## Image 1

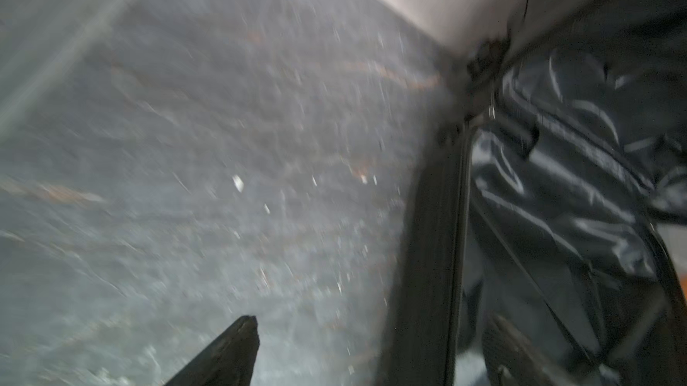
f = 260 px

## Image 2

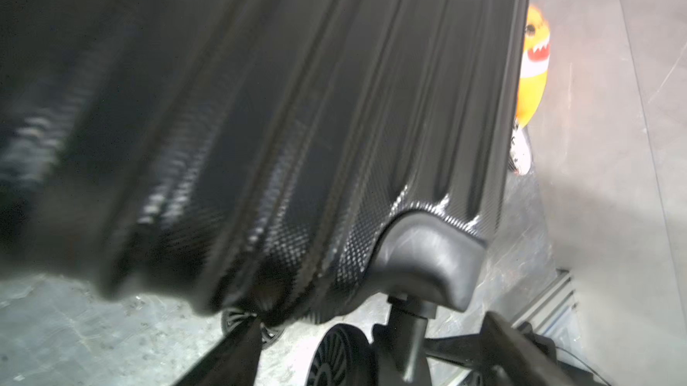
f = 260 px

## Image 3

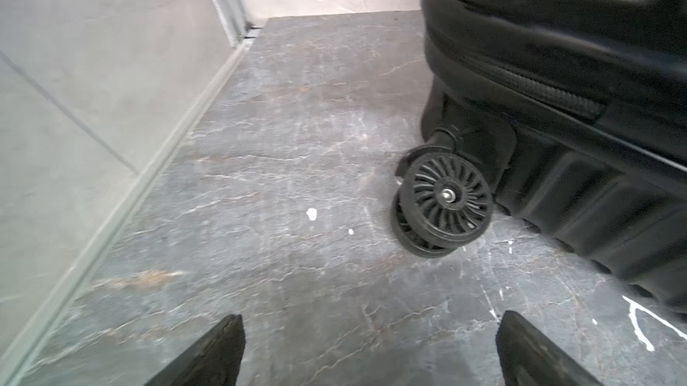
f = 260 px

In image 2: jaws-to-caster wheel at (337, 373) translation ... left by 1.4 cm, down by 3.4 cm, forward by 0.7 cm
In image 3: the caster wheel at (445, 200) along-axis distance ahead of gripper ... 5.8 cm
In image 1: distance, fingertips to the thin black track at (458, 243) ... 14.7 cm
